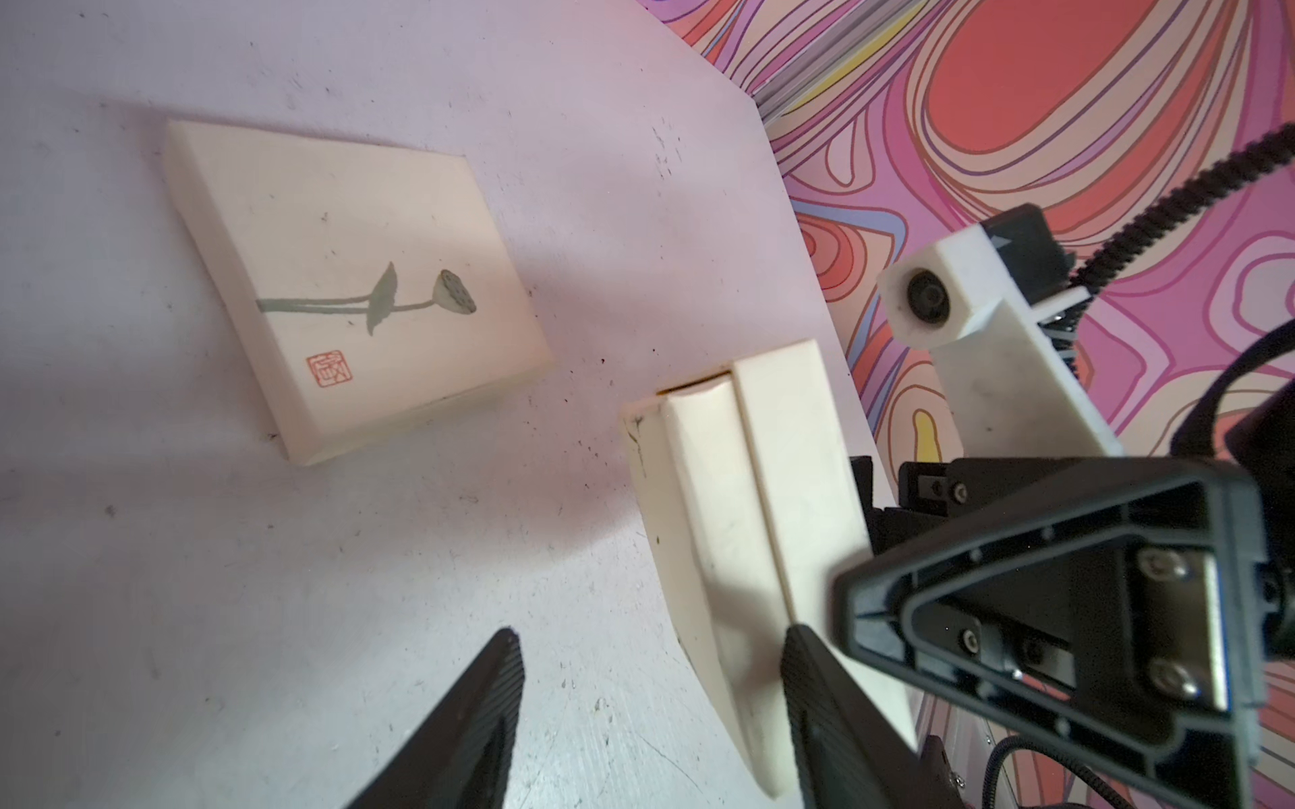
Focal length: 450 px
width of the lotus-print lift-off lid box?
[a] 13.4 cm
[b] 9.1 cm
[c] 19.7 cm
[b]
